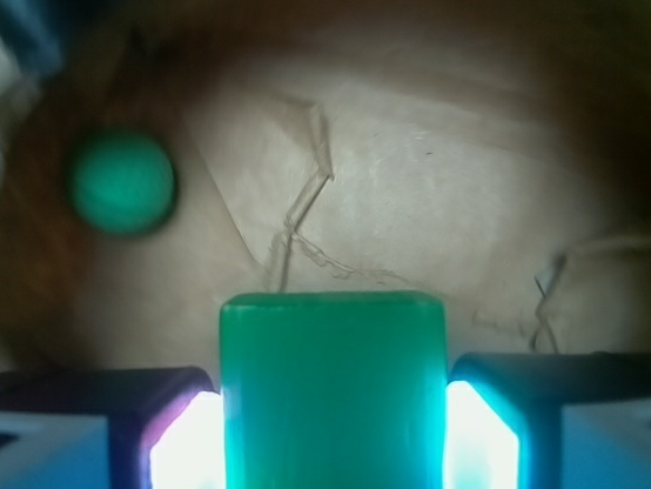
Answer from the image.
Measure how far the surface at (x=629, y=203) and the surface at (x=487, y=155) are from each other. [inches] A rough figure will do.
My estimate is 2 in.
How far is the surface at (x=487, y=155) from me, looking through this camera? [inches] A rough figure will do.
Roughly 6 in from the viewpoint.
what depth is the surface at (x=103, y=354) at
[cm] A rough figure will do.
17 cm or so.
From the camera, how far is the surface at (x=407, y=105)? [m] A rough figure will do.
Somewhere near 0.15 m.
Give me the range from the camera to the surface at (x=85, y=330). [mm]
The surface at (x=85, y=330) sits about 175 mm away.
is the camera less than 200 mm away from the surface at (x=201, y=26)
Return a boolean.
True
